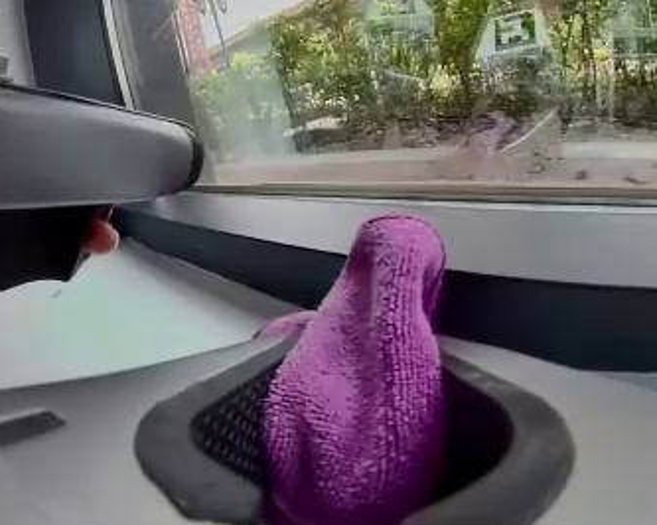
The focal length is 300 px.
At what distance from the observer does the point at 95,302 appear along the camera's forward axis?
0.917ft

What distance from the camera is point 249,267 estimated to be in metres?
0.220

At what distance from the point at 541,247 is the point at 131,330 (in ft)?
0.931

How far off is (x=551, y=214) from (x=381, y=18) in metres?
0.163

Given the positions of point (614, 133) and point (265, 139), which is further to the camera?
point (265, 139)

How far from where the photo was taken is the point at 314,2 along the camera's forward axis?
0.559ft

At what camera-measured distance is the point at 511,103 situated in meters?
0.137

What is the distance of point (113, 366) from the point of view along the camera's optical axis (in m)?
0.199

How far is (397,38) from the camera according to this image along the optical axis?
0.154m

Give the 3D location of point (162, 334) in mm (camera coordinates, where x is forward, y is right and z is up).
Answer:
(218, -123, -58)

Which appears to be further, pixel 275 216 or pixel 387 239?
pixel 275 216

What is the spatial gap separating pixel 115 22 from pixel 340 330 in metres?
0.541

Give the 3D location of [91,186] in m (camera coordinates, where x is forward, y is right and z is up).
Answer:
(0.071, -0.067, 0.017)

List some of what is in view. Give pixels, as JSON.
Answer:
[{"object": "cloth", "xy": [365, 379]}]

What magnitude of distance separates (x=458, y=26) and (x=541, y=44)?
5.1 centimetres

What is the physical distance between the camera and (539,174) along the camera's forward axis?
148mm

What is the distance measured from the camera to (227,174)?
339mm
